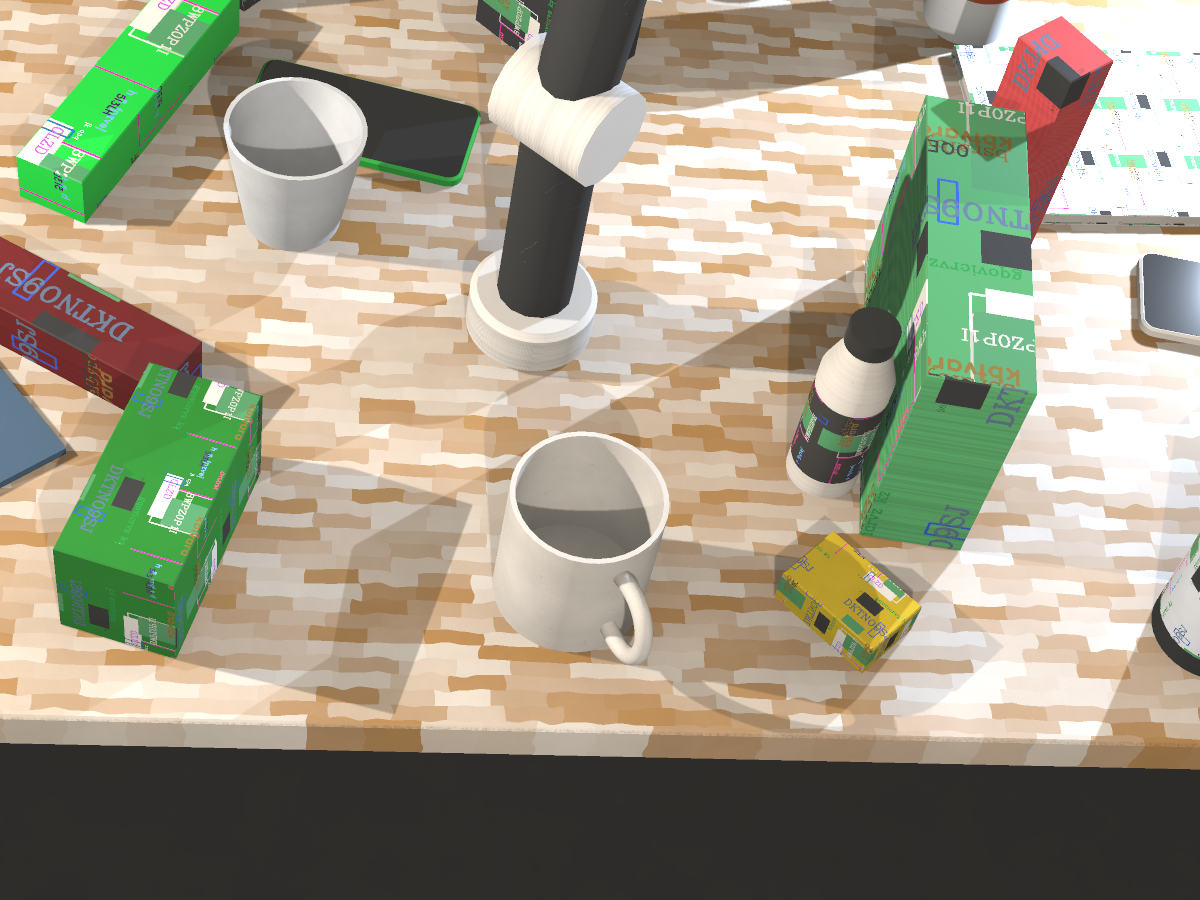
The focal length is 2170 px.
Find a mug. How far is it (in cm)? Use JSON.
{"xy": [583, 519], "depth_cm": 125.2}
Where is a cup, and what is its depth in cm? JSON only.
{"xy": [298, 146], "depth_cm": 136.9}
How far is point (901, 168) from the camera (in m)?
1.340
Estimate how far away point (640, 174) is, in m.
1.438
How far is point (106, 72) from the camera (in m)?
1.372
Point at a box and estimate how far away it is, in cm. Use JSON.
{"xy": [847, 601], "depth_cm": 122.6}
